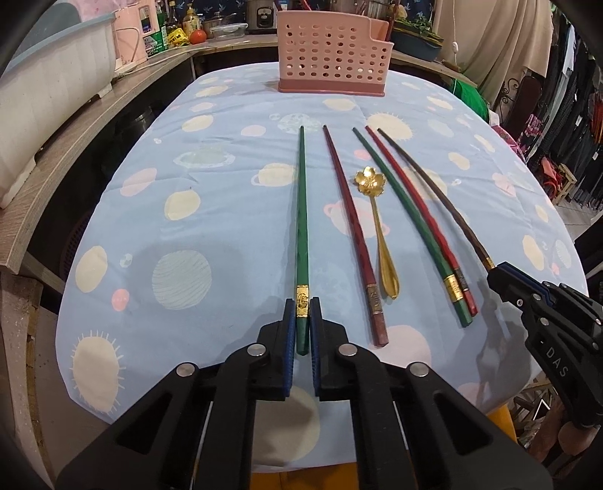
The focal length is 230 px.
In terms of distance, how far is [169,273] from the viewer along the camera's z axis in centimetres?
14.7

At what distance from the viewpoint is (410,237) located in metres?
0.169

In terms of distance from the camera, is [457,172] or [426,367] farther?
[457,172]

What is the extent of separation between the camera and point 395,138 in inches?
9.72

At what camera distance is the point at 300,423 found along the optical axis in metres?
0.101

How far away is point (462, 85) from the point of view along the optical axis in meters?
0.696

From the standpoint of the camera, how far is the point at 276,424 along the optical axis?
0.100 metres

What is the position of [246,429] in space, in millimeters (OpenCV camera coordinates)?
(-15, 49, 46)

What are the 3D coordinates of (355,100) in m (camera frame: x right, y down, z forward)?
(0.082, -0.224, 0.304)

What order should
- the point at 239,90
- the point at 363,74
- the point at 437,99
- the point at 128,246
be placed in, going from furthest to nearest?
the point at 437,99
the point at 239,90
the point at 363,74
the point at 128,246

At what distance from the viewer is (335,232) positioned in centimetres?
17.0

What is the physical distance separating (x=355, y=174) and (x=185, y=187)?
159 mm

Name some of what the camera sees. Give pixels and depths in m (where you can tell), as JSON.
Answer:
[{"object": "gold spoon", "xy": [378, 234], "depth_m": 0.169}, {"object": "wooden counter", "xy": [94, 109]}, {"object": "lone green chopstick", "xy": [301, 234], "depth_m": 0.164}, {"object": "pink perforated utensil holder", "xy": [332, 49], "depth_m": 0.255}, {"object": "light blue tablecloth", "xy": [211, 210], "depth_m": 0.178}, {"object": "white tub", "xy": [49, 101]}]

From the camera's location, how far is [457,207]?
0.622ft

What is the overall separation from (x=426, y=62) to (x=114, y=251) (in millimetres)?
1032

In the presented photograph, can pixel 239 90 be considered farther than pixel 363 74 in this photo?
Yes

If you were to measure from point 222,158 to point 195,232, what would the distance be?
0.092 m

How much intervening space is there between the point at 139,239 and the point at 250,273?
10.6cm
